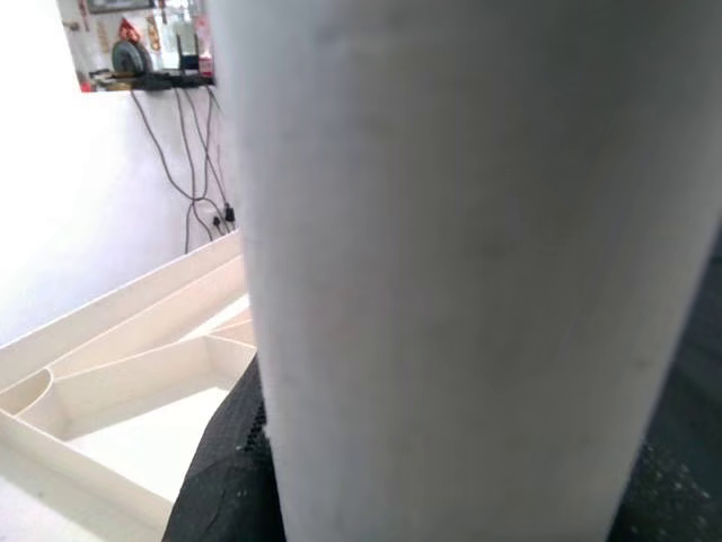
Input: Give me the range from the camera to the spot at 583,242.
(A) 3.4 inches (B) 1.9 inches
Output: (B)
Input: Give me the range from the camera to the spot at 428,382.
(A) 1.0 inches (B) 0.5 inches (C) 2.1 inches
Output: (C)
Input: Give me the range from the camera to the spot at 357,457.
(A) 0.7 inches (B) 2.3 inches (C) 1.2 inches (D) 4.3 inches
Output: (B)
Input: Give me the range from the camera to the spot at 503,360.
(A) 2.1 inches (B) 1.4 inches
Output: (A)
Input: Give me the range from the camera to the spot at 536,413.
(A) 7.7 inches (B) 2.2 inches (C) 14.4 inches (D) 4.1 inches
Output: (B)
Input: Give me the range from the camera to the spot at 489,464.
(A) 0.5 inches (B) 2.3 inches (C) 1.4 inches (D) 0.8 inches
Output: (B)
